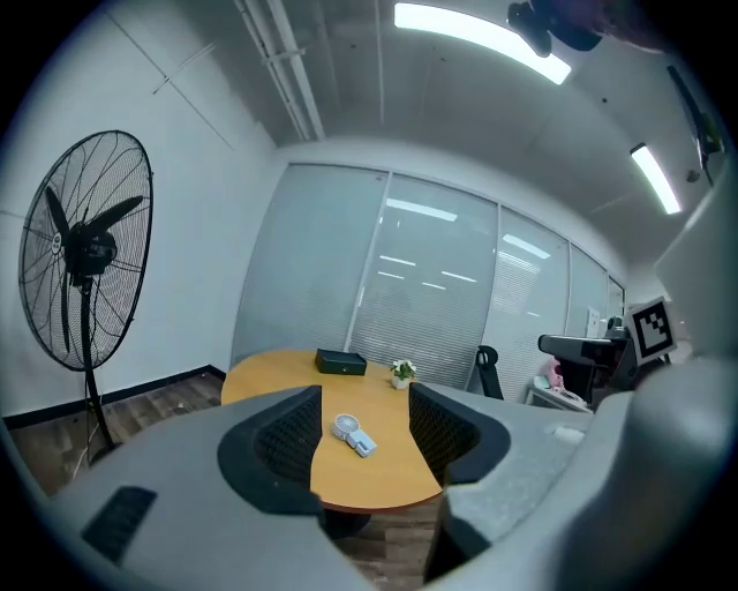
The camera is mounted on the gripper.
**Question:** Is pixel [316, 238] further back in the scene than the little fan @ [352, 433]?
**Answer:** yes

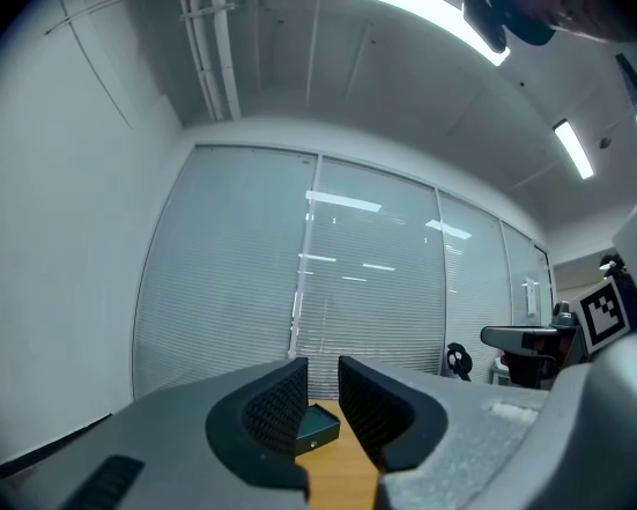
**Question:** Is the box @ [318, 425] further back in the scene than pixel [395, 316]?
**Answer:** no

